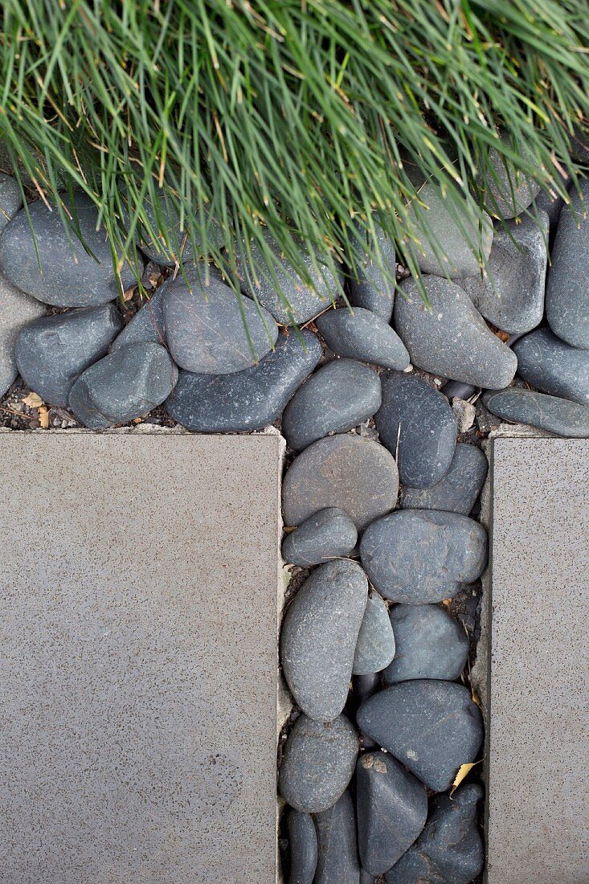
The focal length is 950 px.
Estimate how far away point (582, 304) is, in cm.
66.3
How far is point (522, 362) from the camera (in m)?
0.683
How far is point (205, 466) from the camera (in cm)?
67.3
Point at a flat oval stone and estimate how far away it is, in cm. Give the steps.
Location: (323, 637)
Endpoints: (308, 717), (337, 559)
Span in the image = sqrt((337 - 308)^2 + (717 - 559)^2) = 161 px
True span: about 11.3 cm
Depth = focal length * true span / span in the image = 950 * 11.3 / 161 = 66.7 cm
